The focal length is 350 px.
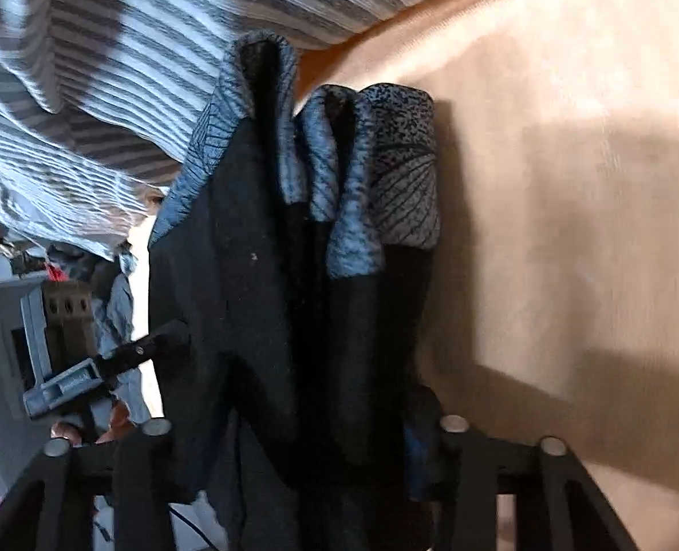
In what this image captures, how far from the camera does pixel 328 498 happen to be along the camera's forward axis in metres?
0.091

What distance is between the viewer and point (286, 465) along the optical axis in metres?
0.092

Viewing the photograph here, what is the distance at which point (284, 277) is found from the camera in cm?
9.1

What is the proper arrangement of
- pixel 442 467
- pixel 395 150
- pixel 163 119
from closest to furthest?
1. pixel 442 467
2. pixel 395 150
3. pixel 163 119

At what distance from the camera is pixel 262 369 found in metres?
0.095

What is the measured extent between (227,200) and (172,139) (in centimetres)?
15.9

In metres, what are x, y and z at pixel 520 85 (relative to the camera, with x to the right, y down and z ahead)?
(0.060, -0.060, 0.091)

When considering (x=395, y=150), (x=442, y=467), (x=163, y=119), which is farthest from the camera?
(x=163, y=119)

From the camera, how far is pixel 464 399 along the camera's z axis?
118 mm

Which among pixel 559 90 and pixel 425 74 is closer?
pixel 559 90

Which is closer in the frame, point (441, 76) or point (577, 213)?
point (577, 213)

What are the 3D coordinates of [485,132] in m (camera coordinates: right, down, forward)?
(0.050, -0.047, 0.104)

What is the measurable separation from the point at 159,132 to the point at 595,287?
0.831 feet

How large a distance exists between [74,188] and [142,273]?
0.273 m

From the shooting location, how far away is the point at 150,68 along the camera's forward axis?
0.135 m

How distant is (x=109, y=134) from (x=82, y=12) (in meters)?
0.157

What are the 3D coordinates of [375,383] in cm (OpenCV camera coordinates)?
(1.0, 2.9, 9.1)

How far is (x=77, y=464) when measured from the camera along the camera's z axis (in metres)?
0.057

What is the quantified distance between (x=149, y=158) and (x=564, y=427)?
0.334 m

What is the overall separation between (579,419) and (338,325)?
8.3 centimetres

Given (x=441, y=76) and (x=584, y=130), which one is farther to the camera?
(x=441, y=76)

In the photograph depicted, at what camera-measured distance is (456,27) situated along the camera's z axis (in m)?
0.102

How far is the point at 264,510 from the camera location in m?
0.096
